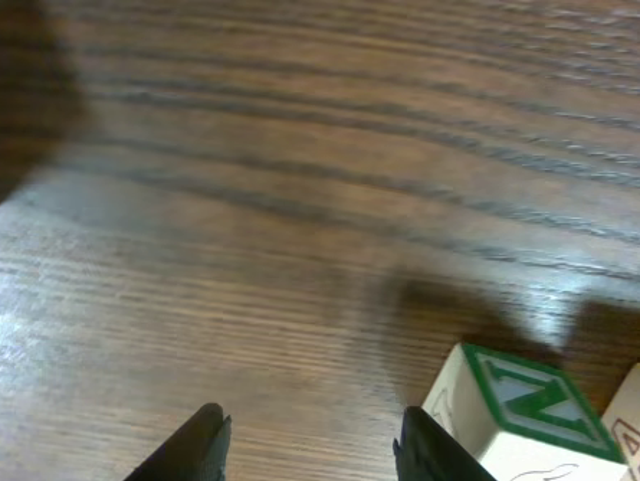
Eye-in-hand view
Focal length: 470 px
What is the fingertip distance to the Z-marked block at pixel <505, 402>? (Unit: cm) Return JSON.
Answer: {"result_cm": 4.1}
